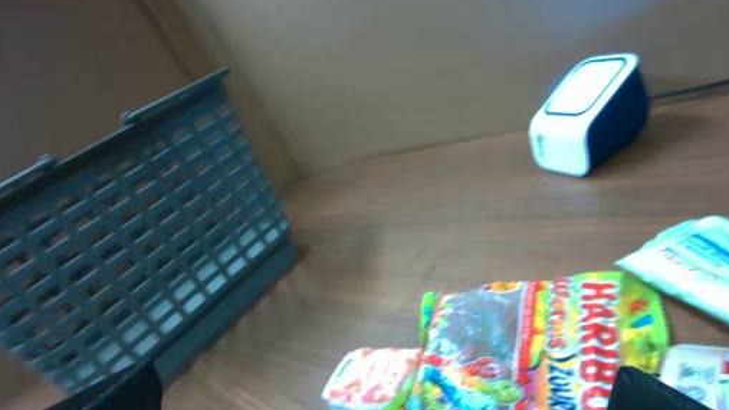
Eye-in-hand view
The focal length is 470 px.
Of pixel (688, 125) and pixel (650, 265), the one with the larger depth is pixel (688, 125).
Of pixel (712, 25) and pixel (416, 59), the one with the larger depth is pixel (416, 59).
Of pixel (180, 213) and pixel (381, 32), the one with the larger depth is pixel (381, 32).
